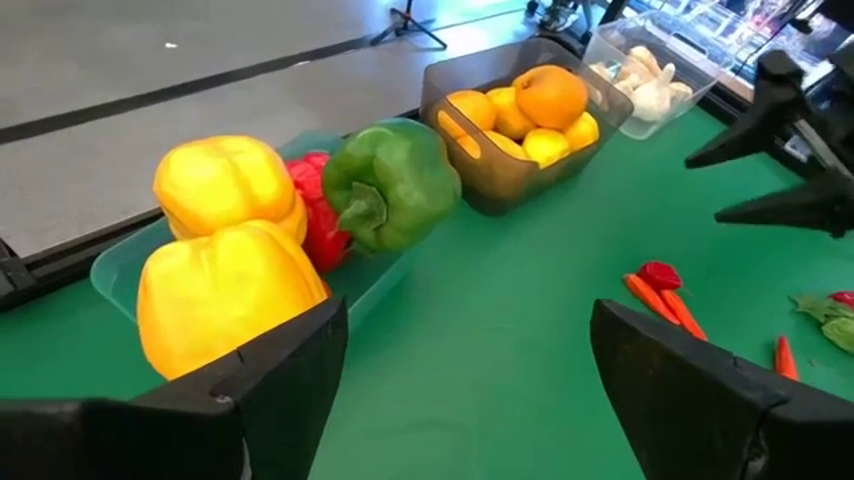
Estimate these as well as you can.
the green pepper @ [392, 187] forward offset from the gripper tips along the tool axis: 13 cm
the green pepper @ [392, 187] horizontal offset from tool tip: left: 3 cm
